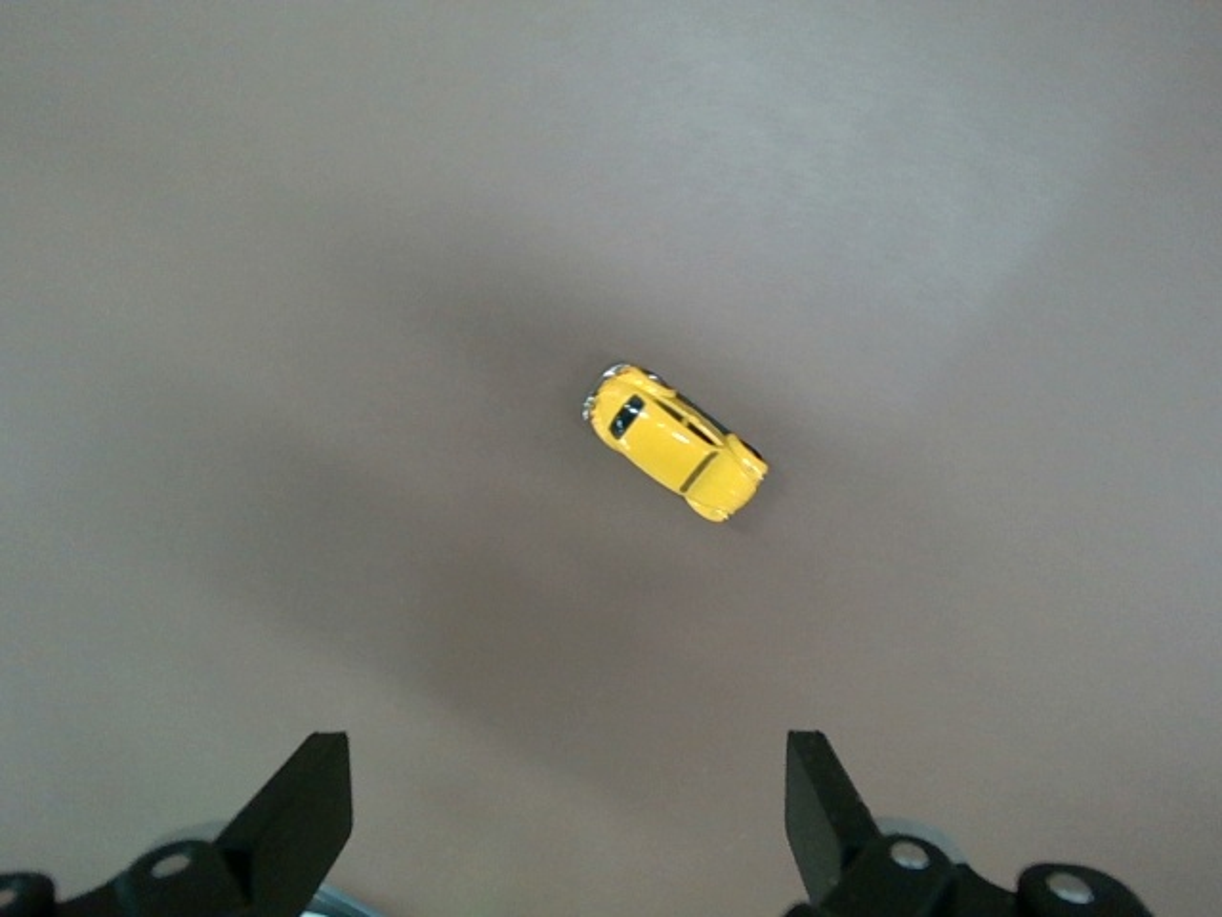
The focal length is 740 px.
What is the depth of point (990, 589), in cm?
43.6
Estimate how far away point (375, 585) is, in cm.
48.8
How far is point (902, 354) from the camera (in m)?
0.401
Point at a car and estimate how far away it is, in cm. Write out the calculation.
Location: (671, 444)
Opposite edges: (598, 386), (752, 500)
Span in pixels = √((752 - 598)² + (500 - 386)²) = 192 px
Physical span ≈ 10.7 cm
Distance from the camera = focal length × physical span / span in pixels = 740 × 10.7 / 192 = 41.2 cm
